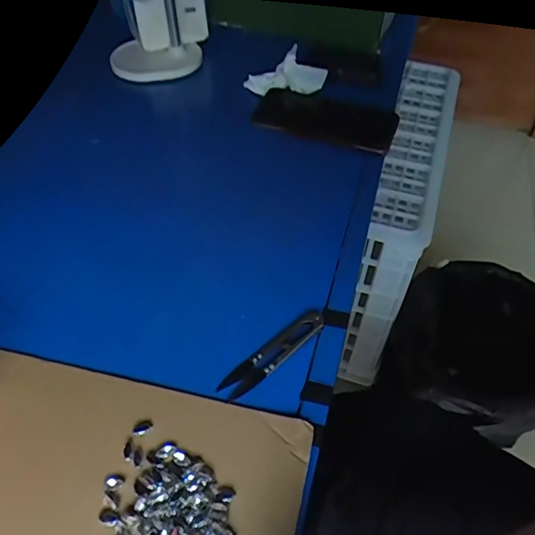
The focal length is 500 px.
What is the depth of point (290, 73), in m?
0.602
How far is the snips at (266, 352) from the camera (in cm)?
39.8
